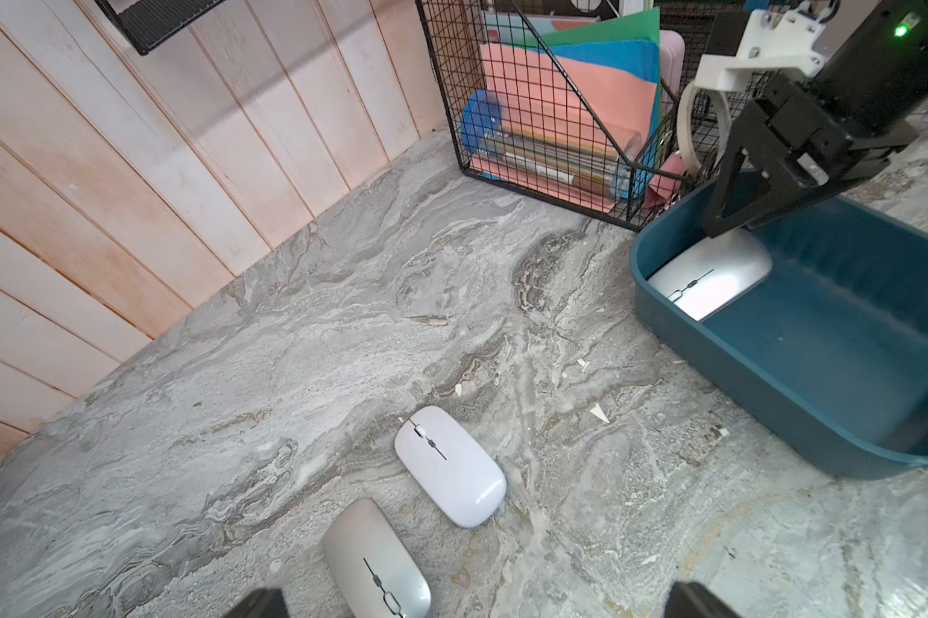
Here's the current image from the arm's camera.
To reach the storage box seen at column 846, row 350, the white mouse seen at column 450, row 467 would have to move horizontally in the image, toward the right.
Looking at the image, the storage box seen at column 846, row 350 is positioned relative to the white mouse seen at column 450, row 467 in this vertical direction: up.
